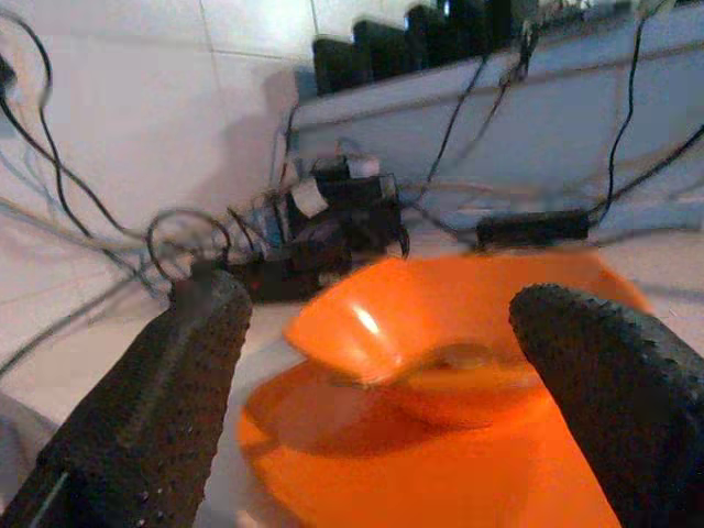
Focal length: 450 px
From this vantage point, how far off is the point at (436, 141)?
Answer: around 0.644 meters
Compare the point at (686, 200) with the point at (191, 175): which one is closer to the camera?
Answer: the point at (686, 200)
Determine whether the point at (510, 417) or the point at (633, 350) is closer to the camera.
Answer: the point at (633, 350)
